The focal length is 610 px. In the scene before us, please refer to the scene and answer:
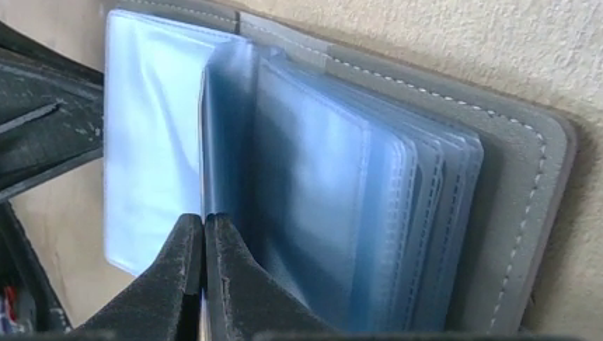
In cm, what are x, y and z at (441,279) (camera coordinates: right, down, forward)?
(2.8, 2.2, 12.9)

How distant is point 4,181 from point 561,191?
7.18 inches

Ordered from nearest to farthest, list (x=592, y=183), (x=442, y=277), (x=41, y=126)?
(x=592, y=183)
(x=442, y=277)
(x=41, y=126)

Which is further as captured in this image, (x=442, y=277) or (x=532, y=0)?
(x=442, y=277)

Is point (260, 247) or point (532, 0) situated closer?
point (532, 0)

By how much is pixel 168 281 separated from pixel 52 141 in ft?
0.441

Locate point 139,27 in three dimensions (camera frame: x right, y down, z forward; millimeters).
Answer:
(-49, -43, 178)

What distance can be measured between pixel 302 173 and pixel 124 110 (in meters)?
0.073

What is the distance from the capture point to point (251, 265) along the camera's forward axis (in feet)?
0.346

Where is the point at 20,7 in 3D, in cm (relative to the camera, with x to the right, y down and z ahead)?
(-17.7, -10.3, 36.1)

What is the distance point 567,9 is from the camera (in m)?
0.104

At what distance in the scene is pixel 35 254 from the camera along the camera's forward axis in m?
0.440

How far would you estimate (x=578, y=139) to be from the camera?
107mm

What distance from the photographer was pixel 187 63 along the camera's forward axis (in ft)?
0.565

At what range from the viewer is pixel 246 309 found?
86 mm

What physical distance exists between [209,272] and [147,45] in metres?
0.097

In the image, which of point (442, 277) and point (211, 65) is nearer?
point (442, 277)

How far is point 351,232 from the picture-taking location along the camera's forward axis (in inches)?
5.31

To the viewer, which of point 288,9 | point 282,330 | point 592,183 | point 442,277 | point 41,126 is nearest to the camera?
point 282,330

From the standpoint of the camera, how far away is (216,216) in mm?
137

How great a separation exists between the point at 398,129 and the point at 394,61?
1.8cm

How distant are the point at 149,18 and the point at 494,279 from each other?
0.119 m

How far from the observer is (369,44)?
0.139 metres
